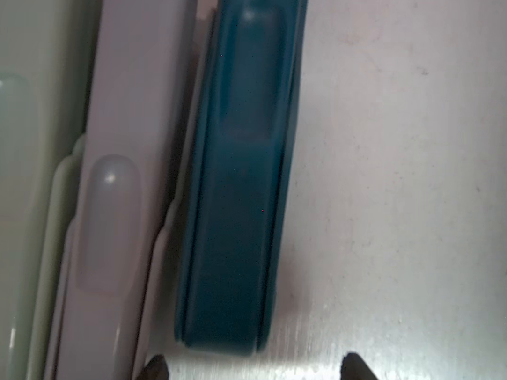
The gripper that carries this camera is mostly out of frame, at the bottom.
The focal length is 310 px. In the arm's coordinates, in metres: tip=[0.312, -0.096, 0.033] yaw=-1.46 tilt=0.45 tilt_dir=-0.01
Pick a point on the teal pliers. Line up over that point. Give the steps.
Teal pliers: pixel (241, 213)
Going straight down, the gripper lands at: (245, 341)
Error right in the image ≈ -0.003 m
Error up in the image ≈ 0.047 m
Image right, in the arm's axes = (cos(yaw), sin(yaw)) = (cos(-1.46), sin(-1.46)) = (0.111, -0.994)
Image up, in the arm's axes = (-sin(yaw), cos(yaw)) = (0.994, 0.111)
Move = error right × image right + error up × image up = -0.003 × (0.111, -0.994) + 0.047 × (0.994, 0.111) = (0.046, 0.008) m
New position = tip + move = (0.312, -0.096) + (0.046, 0.008) = (0.358, -0.088) m
Length of the move = √(0.046² + 0.008²) = 0.047 m
Lined up before the move (within 0.02 m)? 0.047 ≥ 0.02, so no
